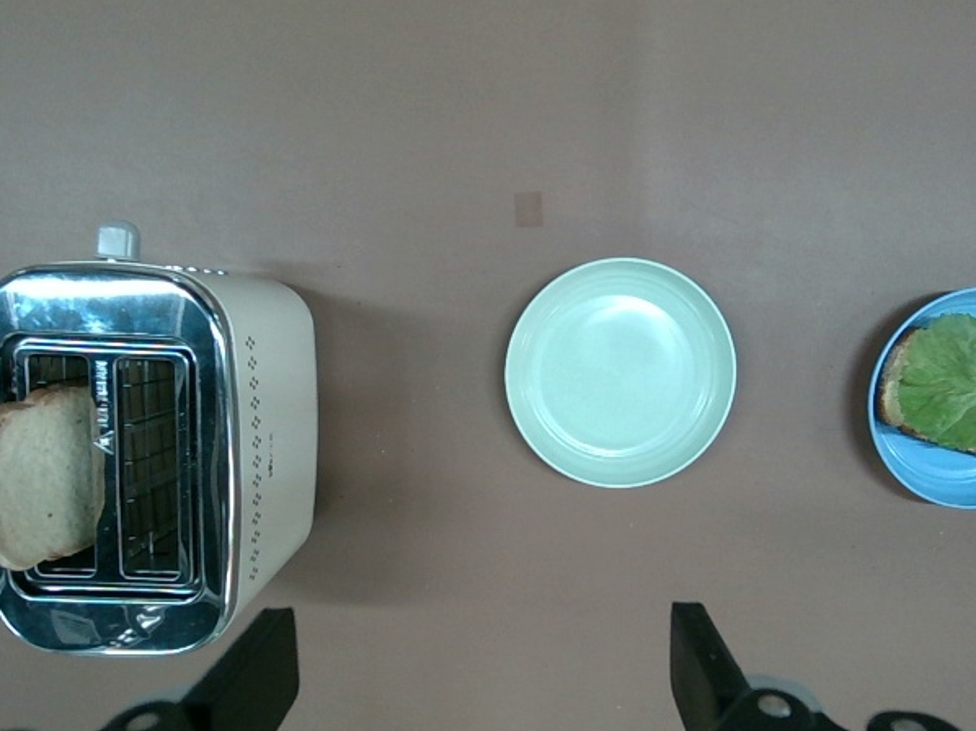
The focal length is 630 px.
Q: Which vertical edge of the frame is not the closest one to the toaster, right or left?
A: right
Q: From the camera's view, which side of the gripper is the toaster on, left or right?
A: left
